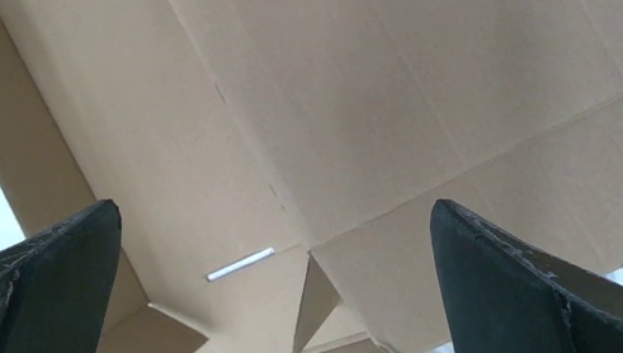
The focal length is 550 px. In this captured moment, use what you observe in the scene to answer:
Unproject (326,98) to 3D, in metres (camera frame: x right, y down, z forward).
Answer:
(0.006, -0.034, 0.235)

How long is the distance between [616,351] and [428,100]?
0.546ft

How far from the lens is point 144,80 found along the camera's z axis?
34.5 centimetres

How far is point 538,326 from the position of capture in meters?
0.090

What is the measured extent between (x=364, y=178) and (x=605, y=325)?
0.539 feet

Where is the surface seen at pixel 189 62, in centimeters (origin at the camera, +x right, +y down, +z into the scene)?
(-7.4, -6.9, 32.5)

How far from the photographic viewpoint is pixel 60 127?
0.391 metres

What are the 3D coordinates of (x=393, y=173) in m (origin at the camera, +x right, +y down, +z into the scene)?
(0.034, -0.002, 0.232)

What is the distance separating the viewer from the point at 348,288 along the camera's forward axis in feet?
0.789

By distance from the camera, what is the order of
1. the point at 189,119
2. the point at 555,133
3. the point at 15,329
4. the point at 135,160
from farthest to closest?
the point at 135,160
the point at 189,119
the point at 555,133
the point at 15,329

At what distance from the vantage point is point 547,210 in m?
0.225

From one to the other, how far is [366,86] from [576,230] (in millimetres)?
102

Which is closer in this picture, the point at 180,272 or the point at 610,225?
the point at 610,225

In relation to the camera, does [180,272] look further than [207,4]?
Yes

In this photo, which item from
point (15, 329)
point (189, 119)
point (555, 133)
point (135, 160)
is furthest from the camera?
point (135, 160)

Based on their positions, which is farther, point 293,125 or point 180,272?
point 180,272

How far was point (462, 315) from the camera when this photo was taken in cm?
12.5

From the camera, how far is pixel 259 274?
34.5cm

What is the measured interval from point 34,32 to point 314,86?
0.253 metres

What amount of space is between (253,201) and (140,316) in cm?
13.0

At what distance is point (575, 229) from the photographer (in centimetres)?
22.5

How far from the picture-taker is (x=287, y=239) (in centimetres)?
32.9

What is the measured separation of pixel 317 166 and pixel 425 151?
0.046 metres
